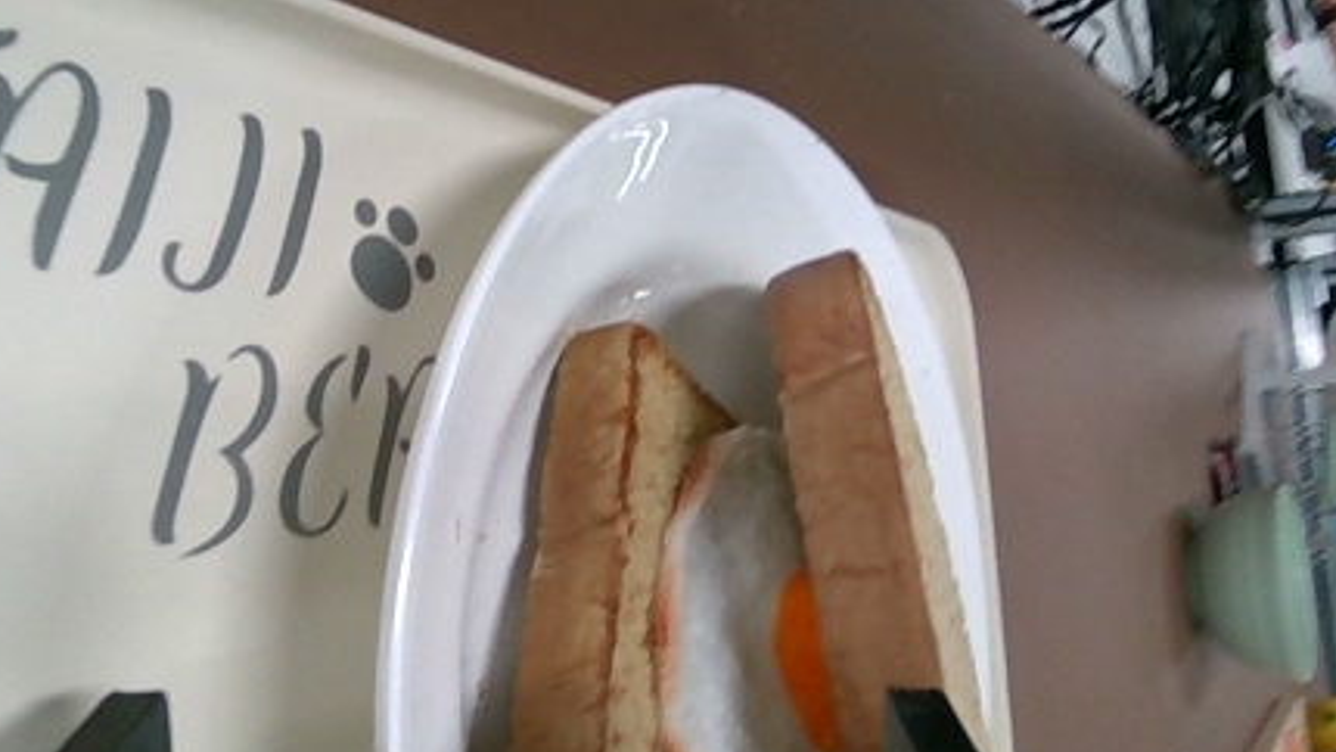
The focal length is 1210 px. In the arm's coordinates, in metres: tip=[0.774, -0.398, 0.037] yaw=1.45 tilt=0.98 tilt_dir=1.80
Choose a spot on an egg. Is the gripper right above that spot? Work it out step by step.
Egg: pixel (744, 688)
Spot straight below the gripper: (443, 704)
Error right in the picture ≈ 0.060 m
Error up in the picture ≈ -0.005 m
Picture right, in the arm's axes = (cos(yaw), sin(yaw)) = (cos(1.45), sin(1.45)) = (0.121, 0.993)
Picture up, in the arm's axes = (-sin(yaw), cos(yaw)) = (-0.993, 0.121)
Move = error right × picture right + error up × picture up = 0.060 × (0.121, 0.993) + (-0.005) × (-0.993, 0.121) = (0.012, 0.059) m
New position = tip + move = (0.774, -0.398) + (0.012, 0.059) = (0.786, -0.339) m
Distance to move = √(0.012² + 0.059²) = 0.060 m
Lined up (within 0.02 m)? 0.060 ≥ 0.02, so no
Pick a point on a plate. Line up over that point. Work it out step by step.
Plate: pixel (663, 222)
Spot straight below the gripper: (443, 704)
Error right in the picture ≈ 0.064 m
Error up in the picture ≈ 0.083 m
Picture right, in the arm's axes = (cos(yaw), sin(yaw)) = (cos(1.45), sin(1.45)) = (0.121, 0.993)
Picture up, in the arm's axes = (-sin(yaw), cos(yaw)) = (-0.993, 0.121)
Move = error right × picture right + error up × picture up = 0.064 × (0.121, 0.993) + 0.083 × (-0.993, 0.121) = (-0.075, 0.074) m
New position = tip + move = (0.774, -0.398) + (-0.075, 0.074) = (0.699, -0.324) m
Distance to move = √((-0.075)² + 0.074²) = 0.105 m
Already lined up (within 0.02 m)? 0.105 ≥ 0.02, so no
